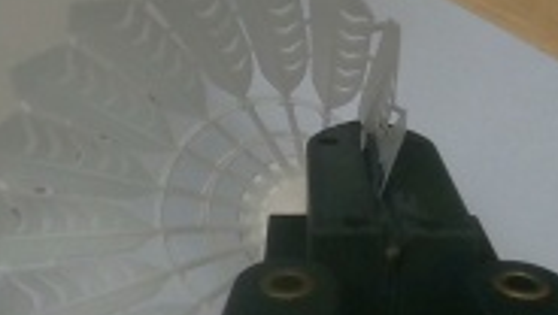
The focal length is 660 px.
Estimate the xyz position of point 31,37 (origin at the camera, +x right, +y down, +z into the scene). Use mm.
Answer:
(-78, -38, 209)

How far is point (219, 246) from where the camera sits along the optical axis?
0.172 meters

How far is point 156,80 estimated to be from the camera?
163 millimetres

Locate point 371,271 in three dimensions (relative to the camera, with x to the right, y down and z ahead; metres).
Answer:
(0.011, 0.014, 0.080)

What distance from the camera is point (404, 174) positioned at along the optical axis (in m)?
0.097

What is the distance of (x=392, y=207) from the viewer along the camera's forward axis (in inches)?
3.48

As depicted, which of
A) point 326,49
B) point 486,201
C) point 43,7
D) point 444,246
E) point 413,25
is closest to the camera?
point 444,246

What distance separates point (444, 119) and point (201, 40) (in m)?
0.169

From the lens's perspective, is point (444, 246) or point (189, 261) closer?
point (444, 246)

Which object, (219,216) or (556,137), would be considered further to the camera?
(556,137)

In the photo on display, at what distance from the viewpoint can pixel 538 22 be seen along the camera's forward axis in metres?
0.366

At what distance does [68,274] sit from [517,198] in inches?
7.66

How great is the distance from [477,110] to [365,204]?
23.4 cm

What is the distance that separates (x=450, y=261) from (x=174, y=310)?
102 millimetres

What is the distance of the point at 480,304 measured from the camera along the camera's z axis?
0.068 meters

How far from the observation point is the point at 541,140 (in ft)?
0.972

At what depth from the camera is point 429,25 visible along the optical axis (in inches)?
13.13

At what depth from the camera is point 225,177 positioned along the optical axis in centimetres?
17.2

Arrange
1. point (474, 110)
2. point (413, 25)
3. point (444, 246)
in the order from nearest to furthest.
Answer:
point (444, 246) → point (474, 110) → point (413, 25)

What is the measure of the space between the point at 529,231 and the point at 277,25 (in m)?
0.165

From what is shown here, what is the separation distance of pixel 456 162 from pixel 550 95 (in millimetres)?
64

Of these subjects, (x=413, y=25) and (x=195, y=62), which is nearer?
(x=195, y=62)

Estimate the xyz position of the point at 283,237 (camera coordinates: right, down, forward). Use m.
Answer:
(0.001, 0.011, 0.094)
